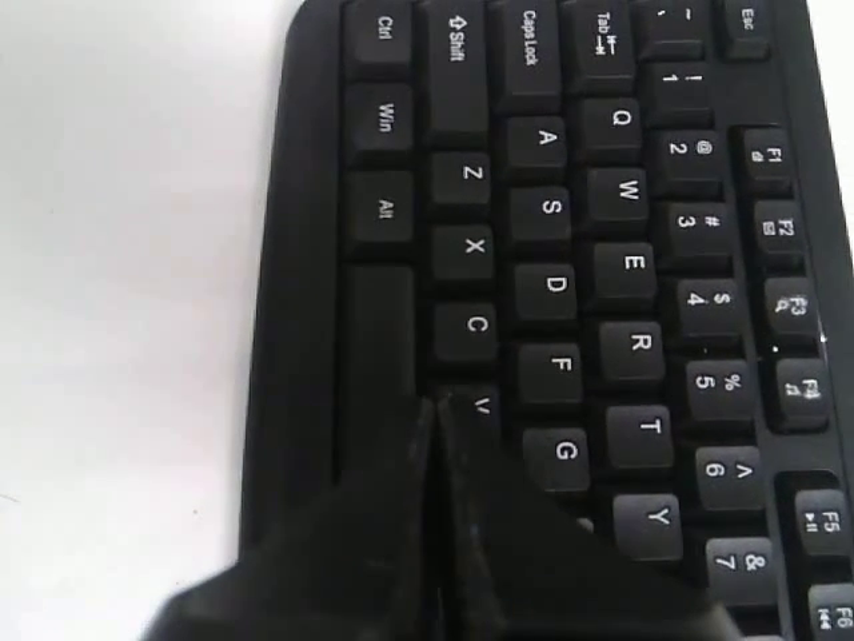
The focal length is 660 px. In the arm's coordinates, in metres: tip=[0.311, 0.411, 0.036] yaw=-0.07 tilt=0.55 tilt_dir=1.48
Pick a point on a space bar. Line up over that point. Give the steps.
Space bar: pixel (380, 361)
Going straight down, the gripper lands at: (429, 469)
Offset right in the picture ≈ -0.012 m
Offset up in the picture ≈ 0.024 m
Picture right, in the arm's axes = (cos(yaw), sin(yaw)) = (cos(-0.07), sin(-0.07)) = (0.998, -0.070)
Picture up, in the arm's axes = (-sin(yaw), cos(yaw)) = (0.070, 0.998)
Move = offset right × picture right + offset up × picture up = -0.012 × (0.998, -0.070) + 0.024 × (0.070, 0.998) = (-0.010, 0.025) m
Target = tip + move = (0.311, 0.411) + (-0.010, 0.025) = (0.301, 0.436) m
Length of the move = √((-0.010)² + 0.025²) = 0.027 m
Already lined up (within 0.02 m)? 0.027 ≥ 0.02, so no
